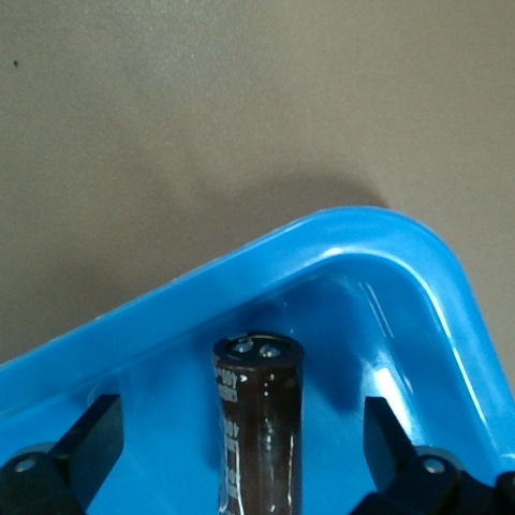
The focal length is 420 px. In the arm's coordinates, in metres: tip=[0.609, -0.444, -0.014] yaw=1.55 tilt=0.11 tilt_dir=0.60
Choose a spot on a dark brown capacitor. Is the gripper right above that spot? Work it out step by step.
Dark brown capacitor: at (258, 365)
Spot straight below the gripper: (243, 419)
Error right in the picture ≈ 0.005 m
Error up in the picture ≈ 0.039 m
Picture right, in the arm's axes = (cos(yaw), sin(yaw)) = (cos(1.55), sin(1.55)) = (0.021, 1.000)
Picture up, in the arm's axes = (-sin(yaw), cos(yaw)) = (-1.000, 0.021)
Move = error right * picture right + error up * picture up = 0.005 * (0.021, 1.000) + 0.039 * (-1.000, 0.021) = (-0.039, 0.006) m
New position = tip + move = (0.609, -0.444) + (-0.039, 0.006) = (0.570, -0.438) m
Distance to move = sqrt((-0.039)^2 + 0.006^2) = 0.039 m
Lined up (within 0.02 m)? 0.039 >= 0.02, so no
